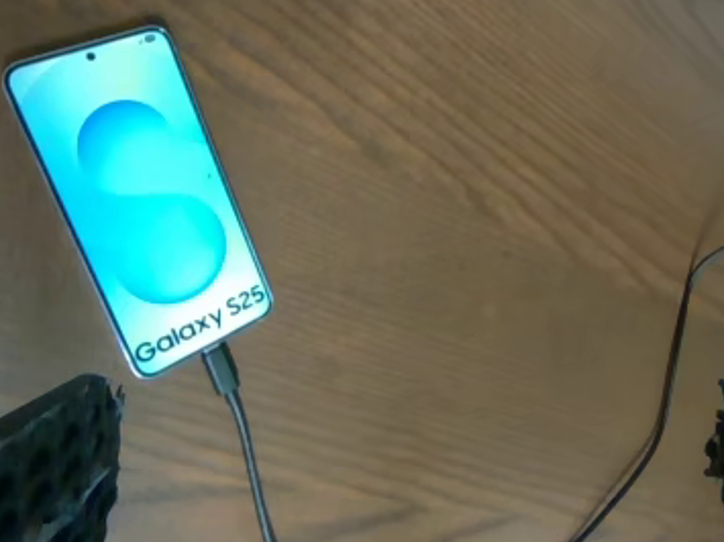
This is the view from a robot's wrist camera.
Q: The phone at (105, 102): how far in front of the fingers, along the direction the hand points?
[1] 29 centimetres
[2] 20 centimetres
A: [2]
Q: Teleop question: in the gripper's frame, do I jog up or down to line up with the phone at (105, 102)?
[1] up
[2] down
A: [2]
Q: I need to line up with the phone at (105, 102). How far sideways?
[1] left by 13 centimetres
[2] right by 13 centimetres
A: [1]
